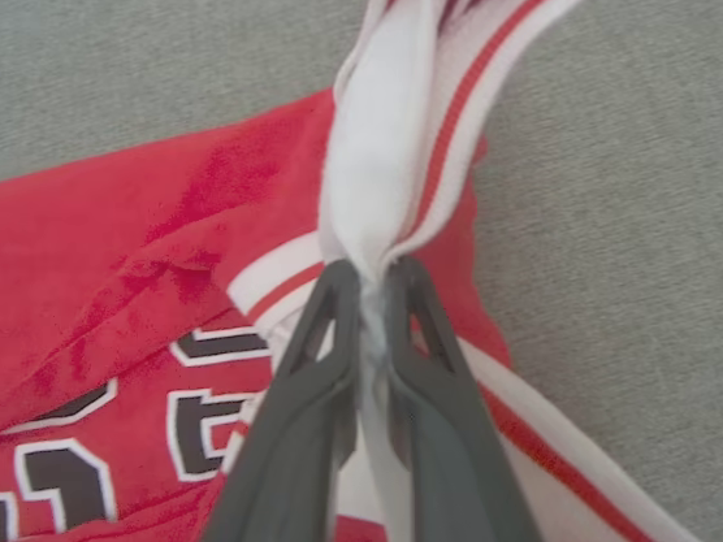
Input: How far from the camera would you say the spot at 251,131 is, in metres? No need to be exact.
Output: about 0.21 metres
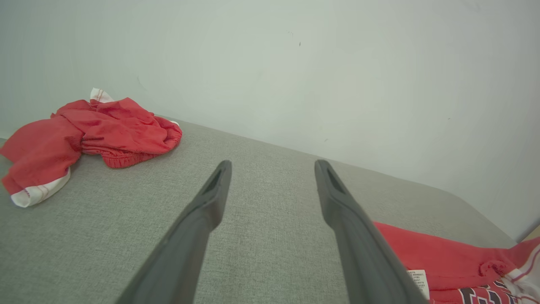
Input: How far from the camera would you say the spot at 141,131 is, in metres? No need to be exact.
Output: about 0.31 metres
